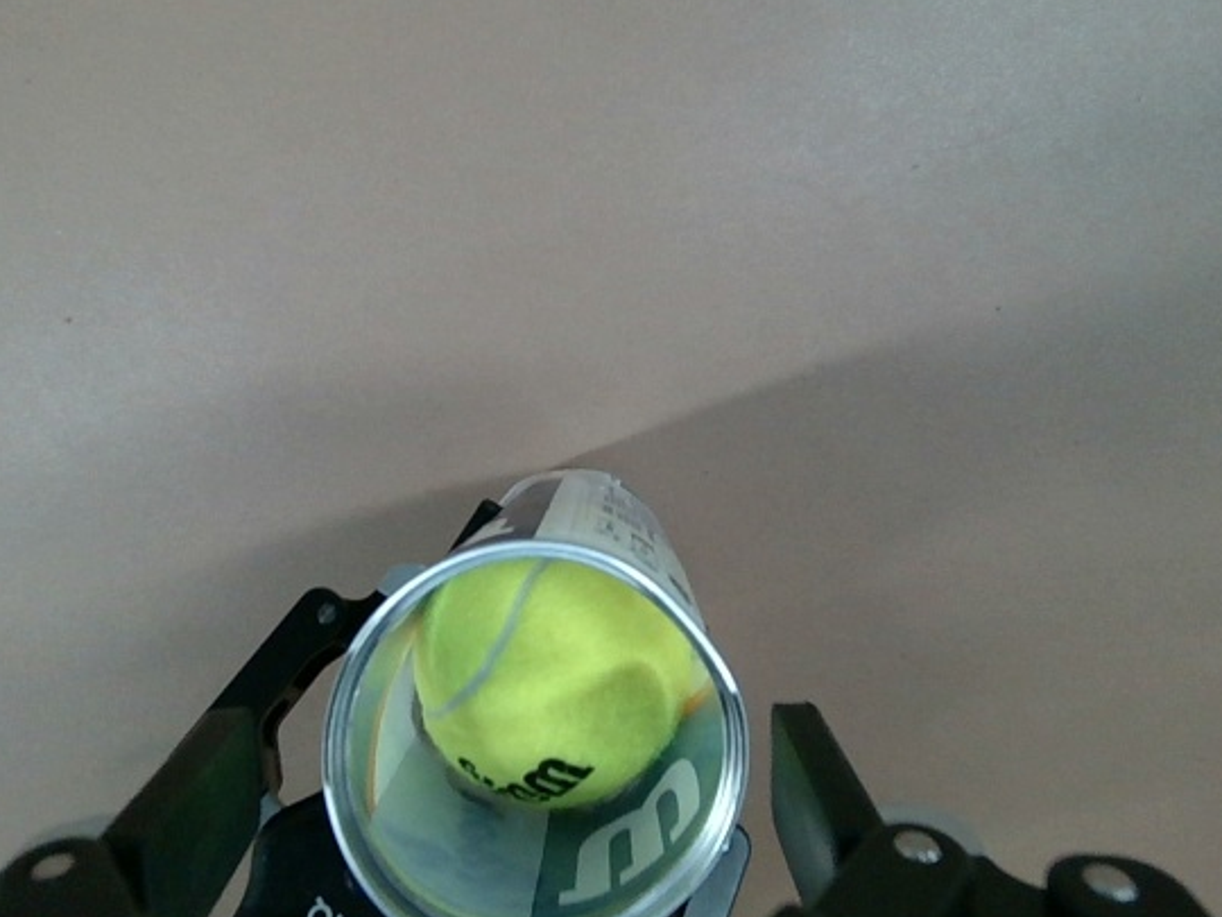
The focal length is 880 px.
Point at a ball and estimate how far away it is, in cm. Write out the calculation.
Location: (555, 680)
Opposite edges: (478, 785), (606, 576)
Span in the image = √((606 − 478)² + (785 − 576)²) = 245 px
Physical span ≈ 5.5 cm
Distance = focal length × physical span ÷ span in the image = 880 × 5.5 ÷ 245 = 19.8 cm
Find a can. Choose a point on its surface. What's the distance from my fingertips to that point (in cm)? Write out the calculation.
Where the fingertips would meet: pixel (515, 721), depth ≈ 16.4 cm
Can: pixel (455, 863), depth ≈ 18.7 cm
Forward = object depth − fingertip depth = 18.7 − 16.4 = 2.3 cm
Right of the fingertips ≈ -1.4 cm
Down from the fingertips ≈ 4.0 cm
Straight-line distance = √(forward² + right² + down²) = √(2.3² + (-1.4)² + 4.0²) = 4.8 cm
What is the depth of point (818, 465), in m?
0.352
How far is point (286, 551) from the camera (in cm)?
36.8
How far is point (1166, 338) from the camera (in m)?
0.338
